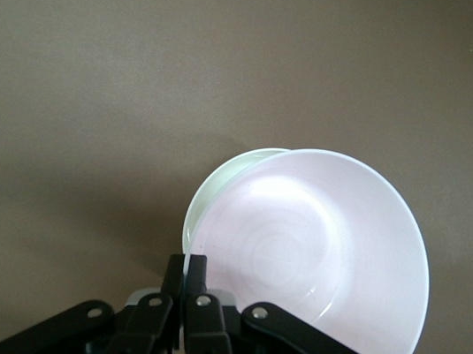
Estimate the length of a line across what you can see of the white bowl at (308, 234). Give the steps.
Actual span ≈ 11.4 cm
Edge pixels: (210, 203), (428, 281)
Span in pixels = √((428 − 210)² + (281 − 203)²) = 232 px
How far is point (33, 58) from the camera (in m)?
0.24
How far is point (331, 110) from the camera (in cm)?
27.6
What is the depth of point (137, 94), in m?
0.25
